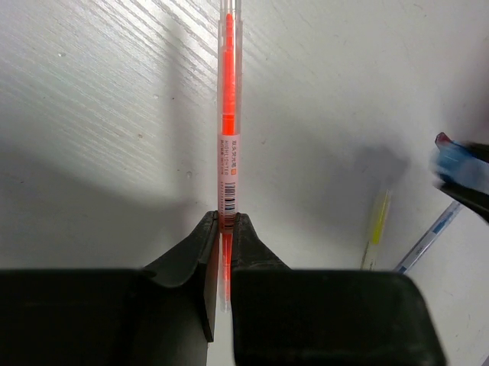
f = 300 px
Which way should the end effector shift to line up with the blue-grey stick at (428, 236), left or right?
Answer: Right, as far as I can tell.
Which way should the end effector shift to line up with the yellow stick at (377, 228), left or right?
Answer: Right, as far as I can tell.
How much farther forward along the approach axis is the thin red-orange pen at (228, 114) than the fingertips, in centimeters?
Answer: Approximately 2.8 centimeters.
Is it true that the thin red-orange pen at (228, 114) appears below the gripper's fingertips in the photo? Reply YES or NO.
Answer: NO.
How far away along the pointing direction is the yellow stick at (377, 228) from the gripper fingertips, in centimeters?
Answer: Estimated 6.0 centimeters.
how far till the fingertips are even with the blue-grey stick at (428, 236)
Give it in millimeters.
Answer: 77 millimeters forward.
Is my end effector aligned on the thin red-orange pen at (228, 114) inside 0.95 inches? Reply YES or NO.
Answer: NO
